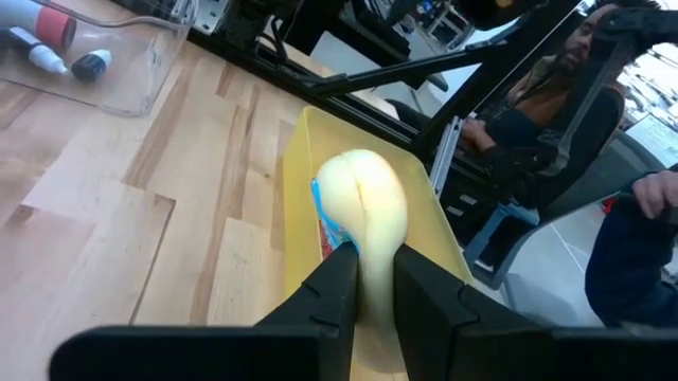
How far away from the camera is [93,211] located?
245 millimetres

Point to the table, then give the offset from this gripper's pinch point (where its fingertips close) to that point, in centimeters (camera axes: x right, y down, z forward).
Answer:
(117, 201), offset (-18.2, -1.3, 15.0)

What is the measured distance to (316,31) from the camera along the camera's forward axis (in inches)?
33.08

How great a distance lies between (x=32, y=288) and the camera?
196 mm

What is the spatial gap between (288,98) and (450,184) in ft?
1.24

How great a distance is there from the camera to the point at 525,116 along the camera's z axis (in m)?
0.79

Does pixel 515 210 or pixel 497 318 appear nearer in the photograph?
pixel 497 318

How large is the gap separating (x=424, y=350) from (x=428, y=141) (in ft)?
1.90

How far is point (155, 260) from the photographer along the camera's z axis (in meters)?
0.25

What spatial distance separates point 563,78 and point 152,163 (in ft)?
2.68

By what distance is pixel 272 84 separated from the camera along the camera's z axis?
0.52 metres

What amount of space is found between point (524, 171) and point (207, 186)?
59.9cm

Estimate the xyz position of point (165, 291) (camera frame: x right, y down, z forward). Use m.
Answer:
(-0.123, 0.068, 0.238)

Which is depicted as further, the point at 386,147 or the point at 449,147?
the point at 449,147

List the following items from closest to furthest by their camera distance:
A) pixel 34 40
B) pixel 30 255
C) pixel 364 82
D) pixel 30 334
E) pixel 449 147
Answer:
pixel 30 334 < pixel 30 255 < pixel 34 40 < pixel 364 82 < pixel 449 147

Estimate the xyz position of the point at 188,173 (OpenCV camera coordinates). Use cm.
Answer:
(-14.3, -1.9, 31.7)

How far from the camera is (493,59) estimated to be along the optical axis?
527 mm

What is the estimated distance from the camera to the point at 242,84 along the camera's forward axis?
1.552 ft
